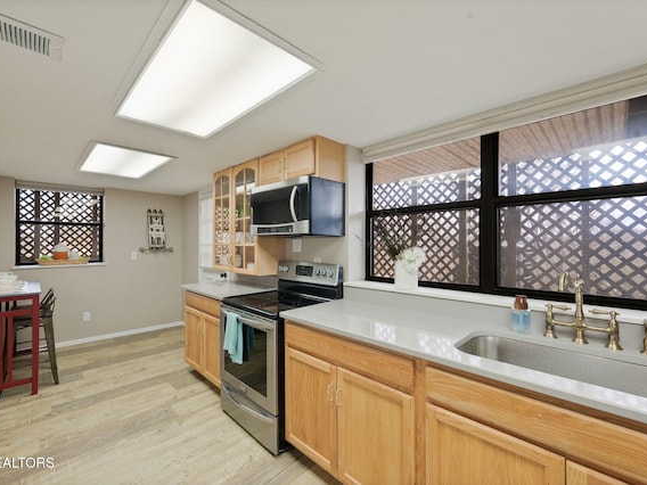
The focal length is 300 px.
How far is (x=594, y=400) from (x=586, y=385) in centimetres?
9

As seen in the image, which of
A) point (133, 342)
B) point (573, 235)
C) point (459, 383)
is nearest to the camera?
point (459, 383)

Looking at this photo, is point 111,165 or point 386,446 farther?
point 111,165

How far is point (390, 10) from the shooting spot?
102cm

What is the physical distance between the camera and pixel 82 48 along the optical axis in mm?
1185

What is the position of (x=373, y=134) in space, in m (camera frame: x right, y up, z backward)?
(0.36, 0.79, -2.19)

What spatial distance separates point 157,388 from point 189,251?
2393 millimetres

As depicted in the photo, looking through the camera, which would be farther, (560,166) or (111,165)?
(111,165)

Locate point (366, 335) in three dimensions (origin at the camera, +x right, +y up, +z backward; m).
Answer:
(0.21, -0.45, -1.47)

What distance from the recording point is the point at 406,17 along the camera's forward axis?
1059mm

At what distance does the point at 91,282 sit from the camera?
4.00m

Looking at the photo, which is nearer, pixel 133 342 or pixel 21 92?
pixel 21 92

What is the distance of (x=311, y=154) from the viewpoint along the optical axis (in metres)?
2.22

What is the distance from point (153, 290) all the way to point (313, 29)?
4.58 m

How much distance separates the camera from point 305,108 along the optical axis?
1751 millimetres

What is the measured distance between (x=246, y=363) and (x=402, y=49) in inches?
82.4

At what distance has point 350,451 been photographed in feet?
5.05

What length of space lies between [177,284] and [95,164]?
2364mm

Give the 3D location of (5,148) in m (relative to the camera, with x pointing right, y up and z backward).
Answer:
(-2.65, 0.78, -2.41)

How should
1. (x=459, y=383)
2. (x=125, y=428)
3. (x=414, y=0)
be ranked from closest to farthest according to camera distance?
(x=414, y=0) < (x=459, y=383) < (x=125, y=428)

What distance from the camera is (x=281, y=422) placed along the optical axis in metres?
1.90

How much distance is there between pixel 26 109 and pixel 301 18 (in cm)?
180

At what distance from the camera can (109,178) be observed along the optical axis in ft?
11.6
